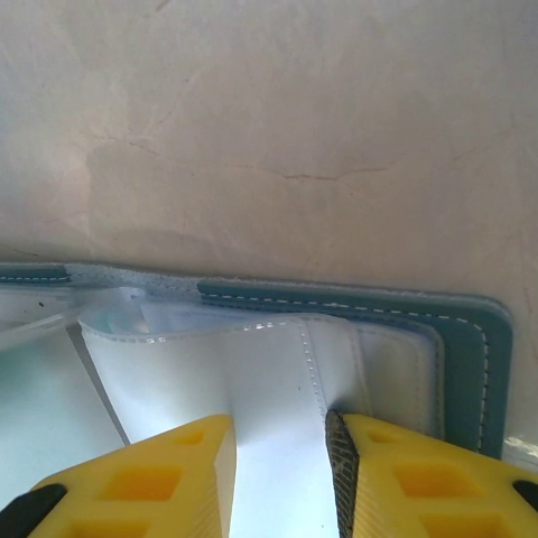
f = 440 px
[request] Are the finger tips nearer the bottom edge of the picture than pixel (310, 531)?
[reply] no
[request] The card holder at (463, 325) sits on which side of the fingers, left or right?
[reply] right
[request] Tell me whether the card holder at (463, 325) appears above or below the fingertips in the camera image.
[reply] above
